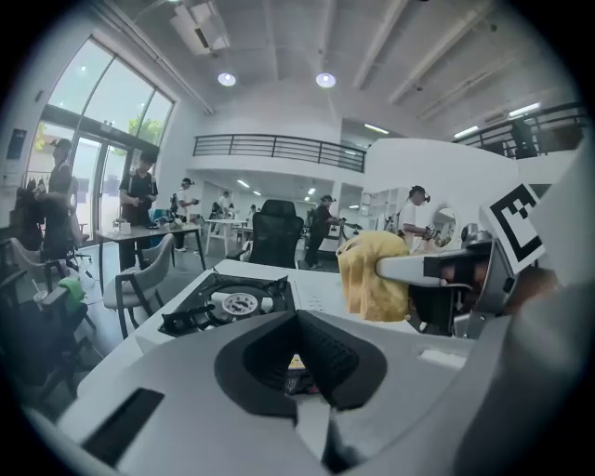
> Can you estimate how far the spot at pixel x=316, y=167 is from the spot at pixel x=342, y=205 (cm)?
Approx. 151 centimetres.
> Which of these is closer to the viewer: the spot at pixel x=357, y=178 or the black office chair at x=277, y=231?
The black office chair at x=277, y=231.
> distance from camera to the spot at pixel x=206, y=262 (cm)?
Approx. 240 centimetres.
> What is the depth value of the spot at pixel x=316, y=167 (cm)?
Approx. 417 centimetres.
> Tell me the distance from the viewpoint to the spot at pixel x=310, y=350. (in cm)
Approx. 8 centimetres.
